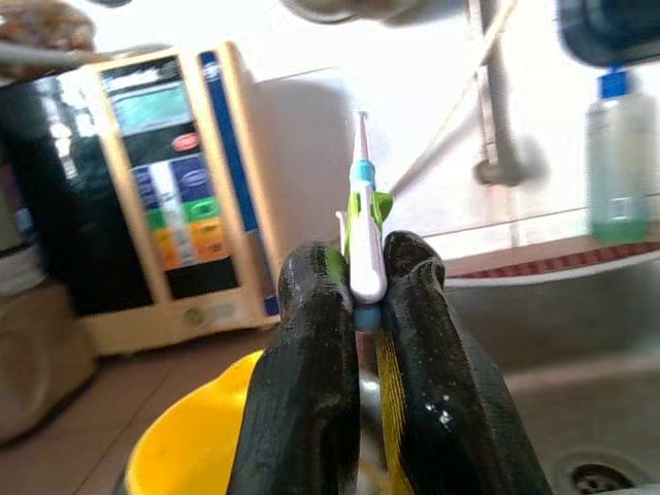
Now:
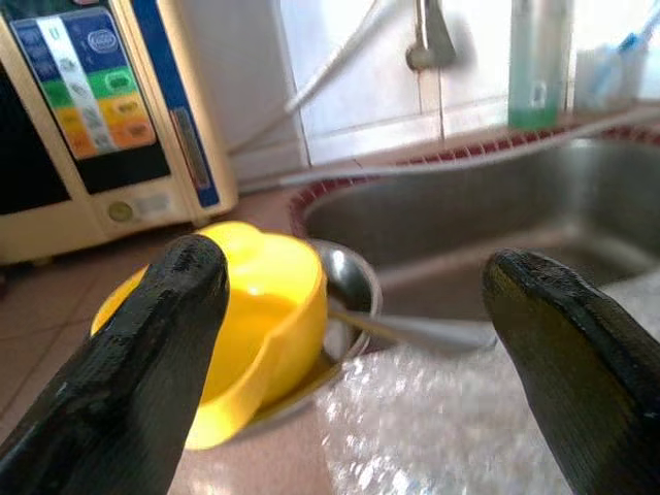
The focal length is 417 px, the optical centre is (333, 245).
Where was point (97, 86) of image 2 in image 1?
[187, 212]
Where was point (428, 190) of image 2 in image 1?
[496, 305]
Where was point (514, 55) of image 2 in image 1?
[590, 170]
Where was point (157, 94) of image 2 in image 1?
[234, 218]
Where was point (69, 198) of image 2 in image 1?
[155, 303]
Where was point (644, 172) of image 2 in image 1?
out of view
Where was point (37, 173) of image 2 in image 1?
[134, 281]
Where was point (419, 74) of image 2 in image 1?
[489, 188]
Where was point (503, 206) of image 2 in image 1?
[585, 326]
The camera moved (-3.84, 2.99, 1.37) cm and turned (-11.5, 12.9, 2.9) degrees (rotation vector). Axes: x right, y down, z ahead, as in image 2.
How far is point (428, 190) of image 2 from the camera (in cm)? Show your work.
Match in image 1: (496, 305)
Lens distortion: small
With the camera's turn undone = (496, 305) rotated by (11.5, -12.9, -2.9) degrees = (395, 214)
Disparity in x = 395 − 428 = -33 px
Pixels from centre = 395 − 333 = 62 px
Depth = (focal length × move right − pixels from centre × move ahead) / disparity = (417 × (-3.84) − 62 × 1.37) / (-33) = (-1601.28 − 84.94) / (-33) = -1686.22 / (-33) = 51.1 cm
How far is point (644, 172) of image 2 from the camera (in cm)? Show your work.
Match in image 1: out of view, so can't triangulate
Depth ≈ 47.4 cm
